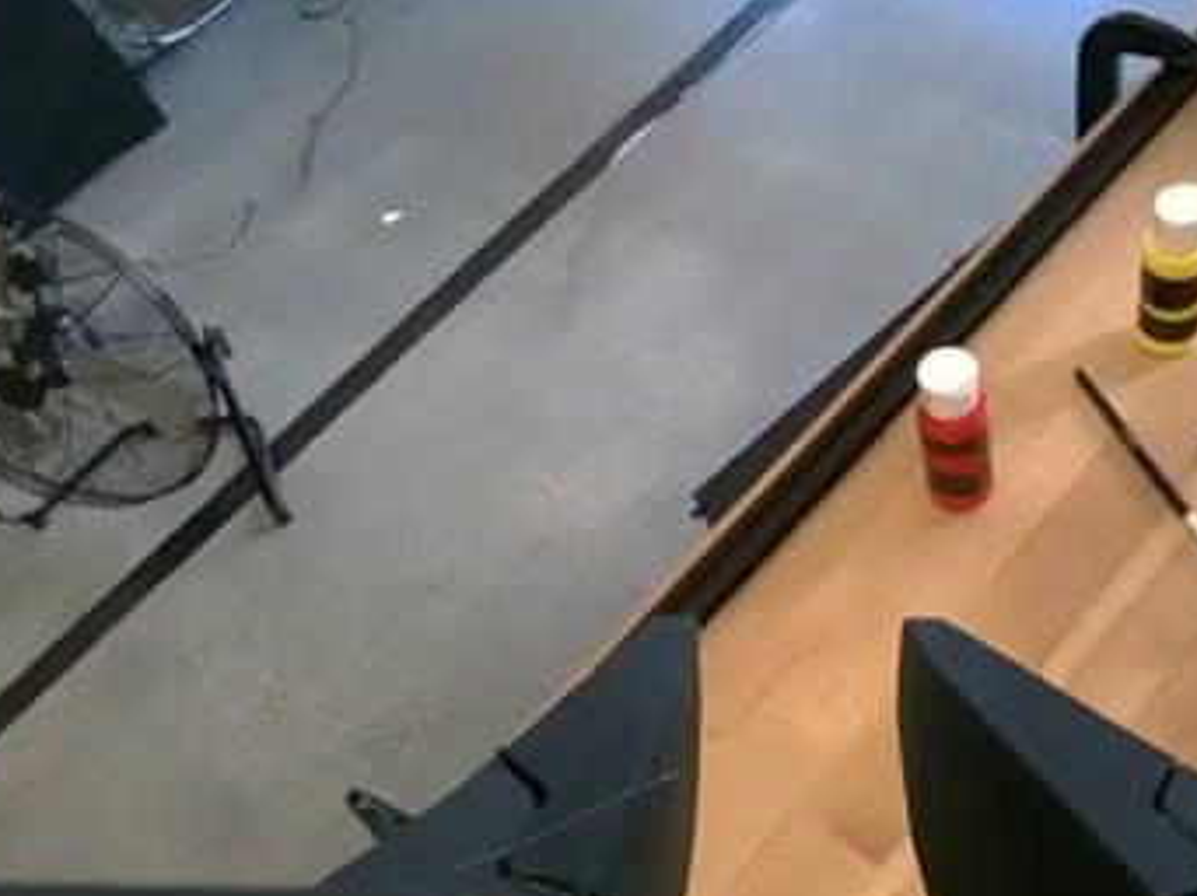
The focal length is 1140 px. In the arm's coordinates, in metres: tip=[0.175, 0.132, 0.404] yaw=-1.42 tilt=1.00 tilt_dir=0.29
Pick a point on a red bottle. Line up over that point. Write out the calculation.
Red bottle: at (953, 404)
Where the gripper would land: below the picture
Error right in the picture: about 0.041 m
Error up in the picture: about 0.284 m
Picture right, in the arm's axes = (cos(yaw), sin(yaw)) = (cos(-1.42), sin(-1.42)) = (0.150, -0.989)
Picture up, in the arm's axes = (-sin(yaw), cos(yaw)) = (0.989, 0.150)
Move = error right * picture right + error up * picture up = 0.041 * (0.150, -0.989) + 0.284 * (0.989, 0.150) = (0.287, 0.002) m
Goal = tip + move = (0.175, 0.132) + (0.287, 0.002) = (0.462, 0.134) m
Distance to move = sqrt(0.287^2 + 0.002^2) = 0.287 m
Already lined up (within 0.02 m)? 0.287 >= 0.02, so no
